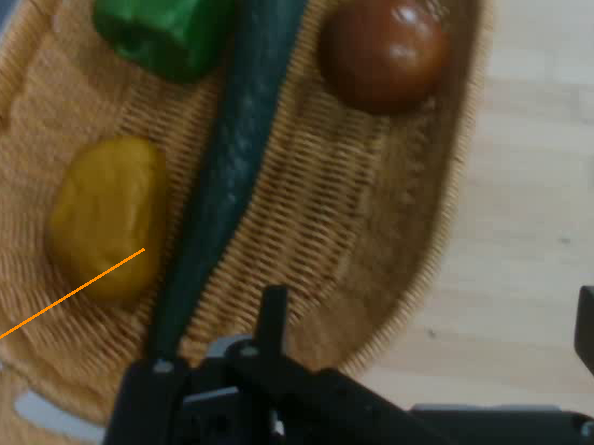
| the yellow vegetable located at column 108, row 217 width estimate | 6.5 cm |
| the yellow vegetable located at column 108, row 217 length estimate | 9.5 cm |
